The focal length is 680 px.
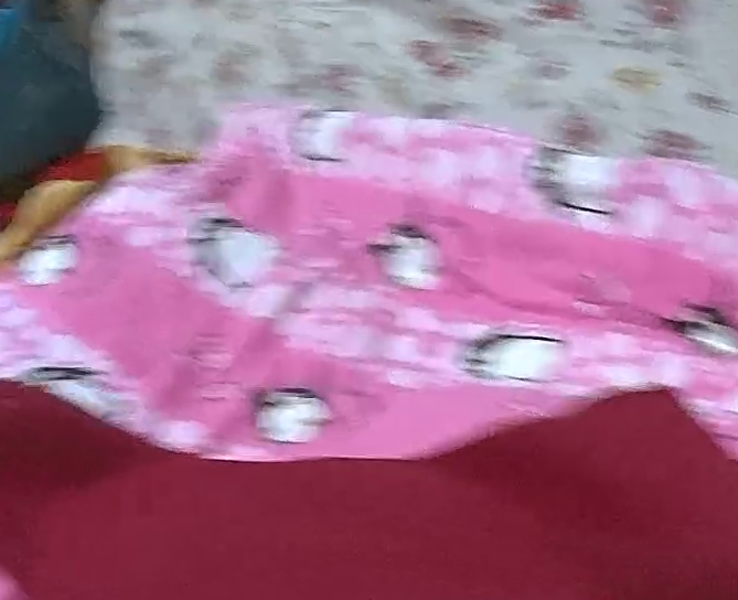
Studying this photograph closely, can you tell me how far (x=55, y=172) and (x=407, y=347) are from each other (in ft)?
1.076

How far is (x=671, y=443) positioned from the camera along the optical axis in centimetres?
19.5

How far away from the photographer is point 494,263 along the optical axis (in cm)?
40.5

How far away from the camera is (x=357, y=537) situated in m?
0.227

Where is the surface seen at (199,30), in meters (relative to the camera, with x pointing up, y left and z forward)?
(0.267, 0.171, 0.612)

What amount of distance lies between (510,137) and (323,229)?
136 millimetres

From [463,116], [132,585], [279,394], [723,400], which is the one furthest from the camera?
[463,116]

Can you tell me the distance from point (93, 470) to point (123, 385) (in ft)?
0.176

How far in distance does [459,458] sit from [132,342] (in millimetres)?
202

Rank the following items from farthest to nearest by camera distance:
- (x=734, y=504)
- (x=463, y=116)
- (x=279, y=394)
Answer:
(x=463, y=116) → (x=279, y=394) → (x=734, y=504)

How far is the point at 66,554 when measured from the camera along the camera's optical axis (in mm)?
258

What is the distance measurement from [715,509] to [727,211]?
0.708 feet

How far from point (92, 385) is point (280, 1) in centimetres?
39.2

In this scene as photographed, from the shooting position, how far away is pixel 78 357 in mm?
340

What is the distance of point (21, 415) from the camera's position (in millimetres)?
293

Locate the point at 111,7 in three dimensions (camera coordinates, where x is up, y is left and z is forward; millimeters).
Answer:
(350, 303, 696)

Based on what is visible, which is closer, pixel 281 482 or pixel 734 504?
pixel 734 504

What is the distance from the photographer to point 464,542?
0.682 feet

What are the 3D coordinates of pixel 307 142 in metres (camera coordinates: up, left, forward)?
(0.114, 0.047, 0.483)

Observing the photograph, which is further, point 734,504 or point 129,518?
point 129,518

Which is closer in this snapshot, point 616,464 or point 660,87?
point 616,464

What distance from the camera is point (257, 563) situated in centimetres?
22.9

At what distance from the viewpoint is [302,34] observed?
54.8 cm
